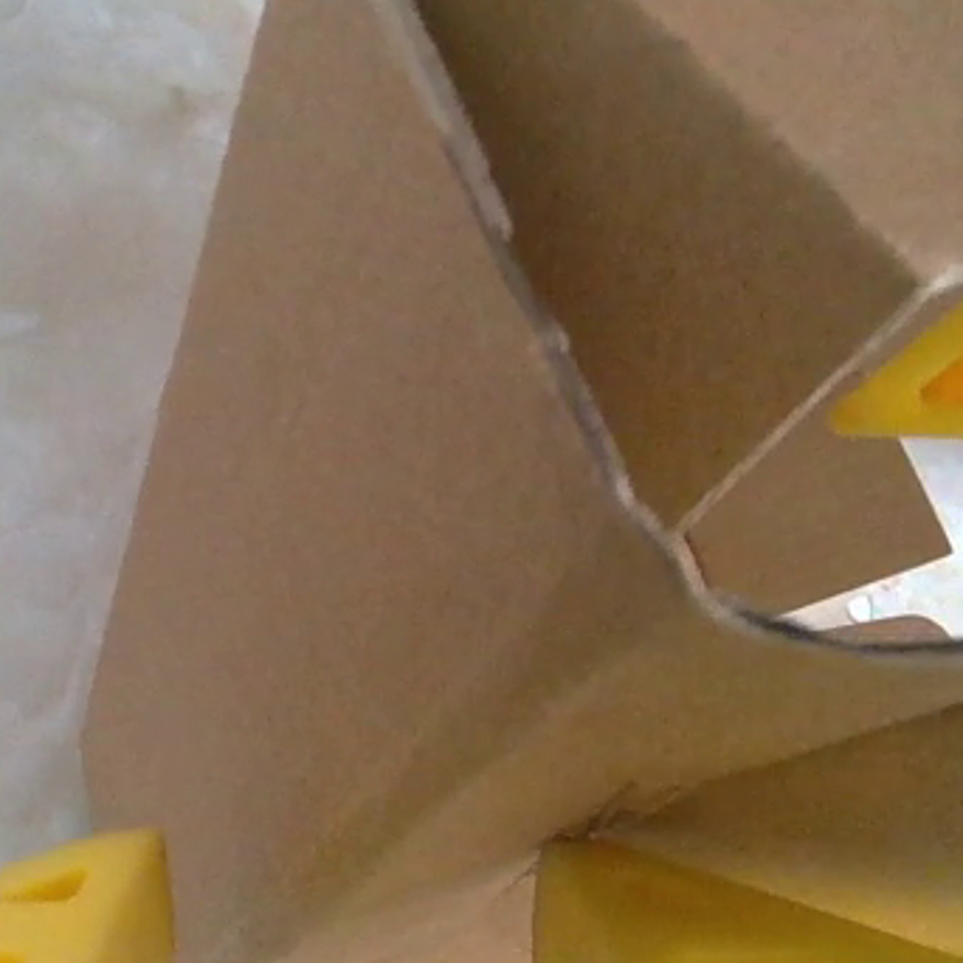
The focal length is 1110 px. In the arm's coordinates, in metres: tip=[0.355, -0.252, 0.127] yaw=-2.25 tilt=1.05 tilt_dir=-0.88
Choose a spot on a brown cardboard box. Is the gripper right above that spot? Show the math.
Brown cardboard box: at (778, 63)
Spot straight below the gripper: (354, 892)
Offset right in the image ≈ 0.002 m
Offset up in the image ≈ 0.030 m
Image right, in the arm's axes = (cos(yaw), sin(yaw)) = (cos(-2.25), sin(-2.25)) = (-0.628, -0.778)
Image up, in the arm's axes = (-sin(yaw), cos(yaw)) = (0.778, -0.628)
Move = offset right × image right + offset up × image up = 0.002 × (-0.628, -0.778) + 0.030 × (0.778, -0.628) = (0.022, -0.020) m
Target = tip + move = (0.355, -0.252) + (0.022, -0.020) = (0.377, -0.272) m
Length of the move = √(0.022² + (-0.020)²) = 0.030 m
Lined up (within 0.02 m)? 0.030 ≥ 0.02, so no
